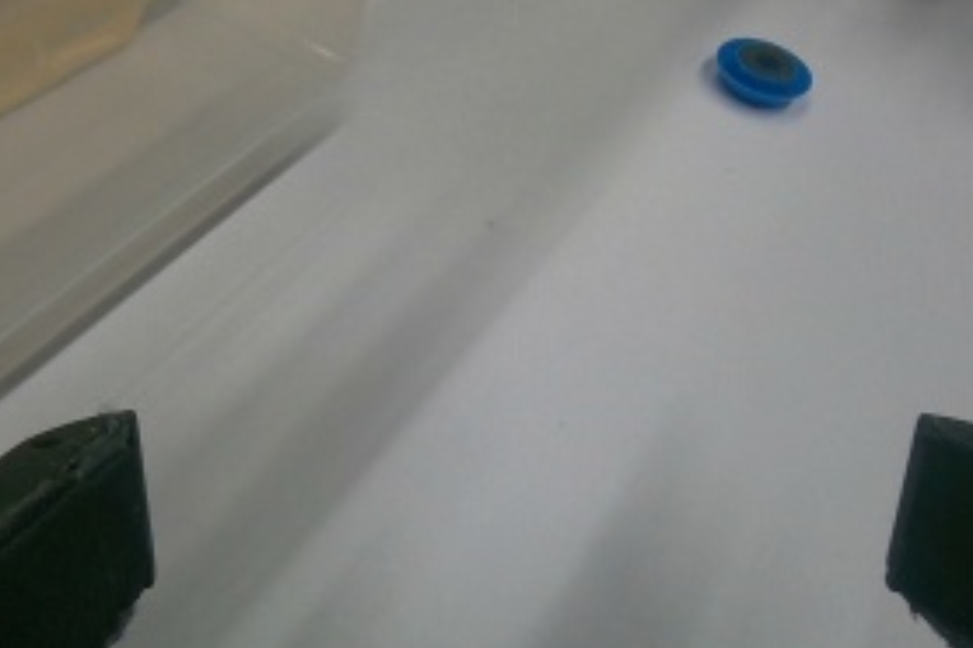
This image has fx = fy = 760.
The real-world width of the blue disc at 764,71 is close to 27 mm.
